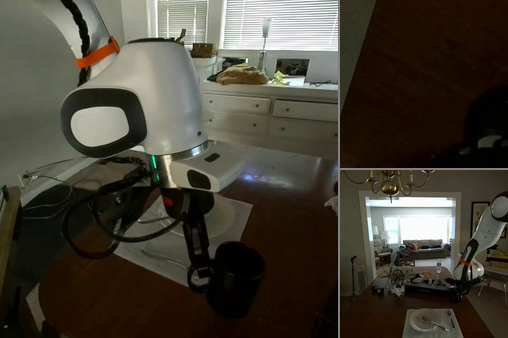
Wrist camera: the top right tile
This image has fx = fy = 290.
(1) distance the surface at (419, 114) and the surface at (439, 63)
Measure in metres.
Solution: approximately 0.070 m
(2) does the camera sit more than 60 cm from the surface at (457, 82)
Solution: no
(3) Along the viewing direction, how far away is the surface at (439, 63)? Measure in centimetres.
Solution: approximately 29.6 cm
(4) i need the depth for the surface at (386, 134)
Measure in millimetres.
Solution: approximately 361 mm
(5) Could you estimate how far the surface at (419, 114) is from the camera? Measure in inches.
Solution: approximately 13.1 in
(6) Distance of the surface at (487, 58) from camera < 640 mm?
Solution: yes
